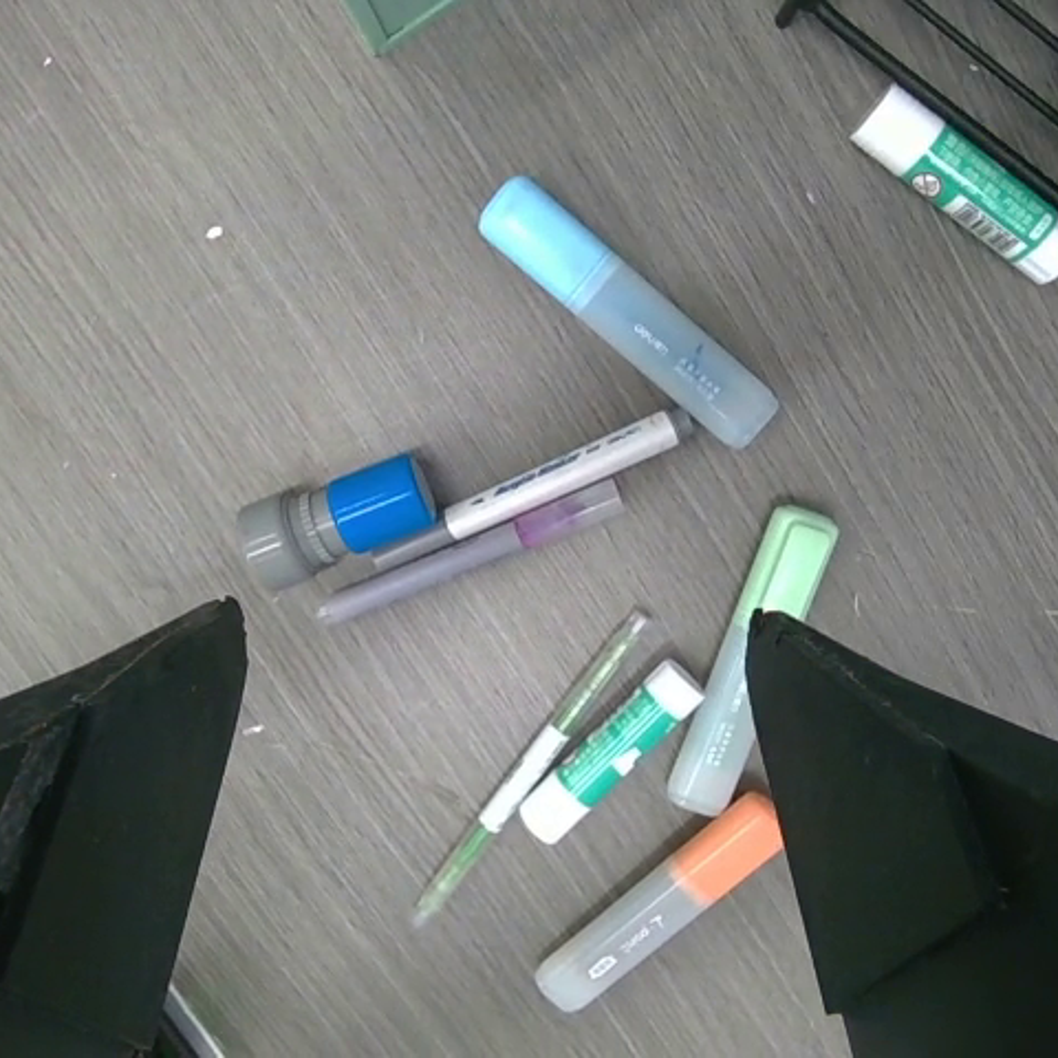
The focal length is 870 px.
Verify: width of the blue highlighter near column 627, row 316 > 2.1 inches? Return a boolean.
False
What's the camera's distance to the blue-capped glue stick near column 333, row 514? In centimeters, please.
The depth is 29.1 centimeters.
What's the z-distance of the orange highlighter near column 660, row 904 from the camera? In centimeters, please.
Looks like 32.3 centimeters.
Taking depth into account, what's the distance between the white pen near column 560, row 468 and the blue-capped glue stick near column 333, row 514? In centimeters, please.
The distance is about 8.0 centimeters.
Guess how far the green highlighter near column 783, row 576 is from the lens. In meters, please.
About 0.297 meters from the camera.
